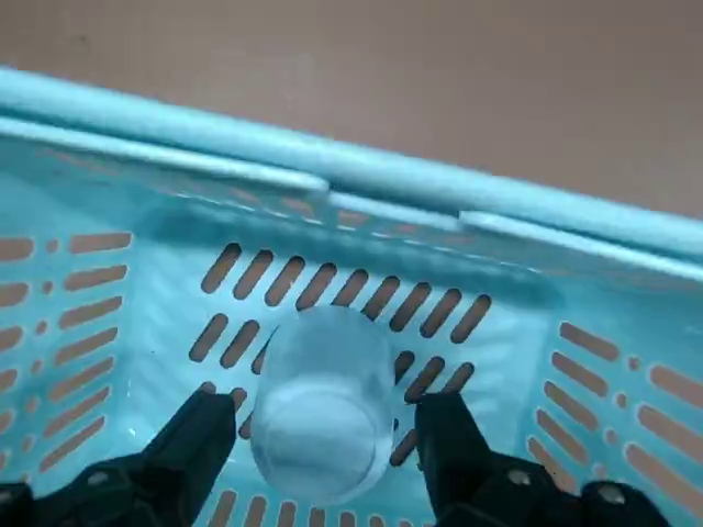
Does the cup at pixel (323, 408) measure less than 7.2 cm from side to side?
Yes.
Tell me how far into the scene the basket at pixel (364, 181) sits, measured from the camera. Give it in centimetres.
Its depth is about 9.0 cm.
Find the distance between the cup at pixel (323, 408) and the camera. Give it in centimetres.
About 15.8 cm from the camera.
